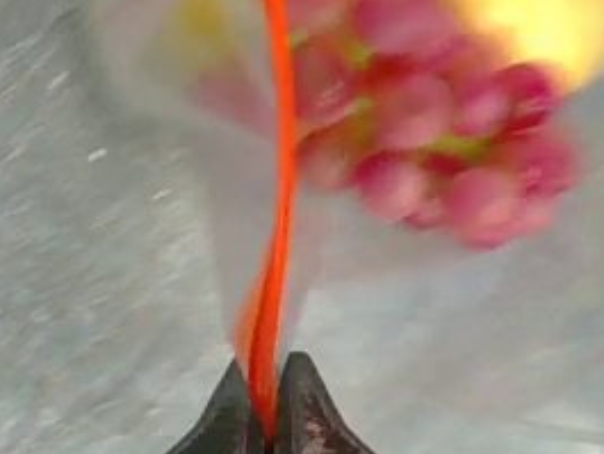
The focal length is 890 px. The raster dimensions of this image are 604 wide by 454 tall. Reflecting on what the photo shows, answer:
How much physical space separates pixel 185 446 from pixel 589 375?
325mm

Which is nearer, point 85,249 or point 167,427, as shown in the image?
point 85,249

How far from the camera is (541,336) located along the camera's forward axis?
37.8 cm

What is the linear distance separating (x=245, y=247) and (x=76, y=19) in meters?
0.097

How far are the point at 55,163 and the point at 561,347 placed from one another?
0.225 m

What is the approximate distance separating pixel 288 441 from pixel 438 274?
0.848ft

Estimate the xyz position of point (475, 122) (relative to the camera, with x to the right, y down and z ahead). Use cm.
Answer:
(4.4, -2.7, 22.8)

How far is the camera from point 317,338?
1.116 ft

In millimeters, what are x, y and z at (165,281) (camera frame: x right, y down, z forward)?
(-48, 19, 314)

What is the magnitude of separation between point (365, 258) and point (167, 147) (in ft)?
0.289

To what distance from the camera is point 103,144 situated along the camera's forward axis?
0.297m

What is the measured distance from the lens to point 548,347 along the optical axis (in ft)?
1.248

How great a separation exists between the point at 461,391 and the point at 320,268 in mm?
86

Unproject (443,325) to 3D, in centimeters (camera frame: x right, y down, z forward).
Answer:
(5.7, 4.0, 35.9)

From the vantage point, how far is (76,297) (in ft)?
0.995

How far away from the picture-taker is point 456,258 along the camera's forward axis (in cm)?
35.6

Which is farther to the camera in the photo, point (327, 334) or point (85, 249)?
point (327, 334)

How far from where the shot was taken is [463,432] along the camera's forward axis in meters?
0.373

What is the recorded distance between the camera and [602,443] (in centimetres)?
40.2

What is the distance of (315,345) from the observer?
0.340 metres
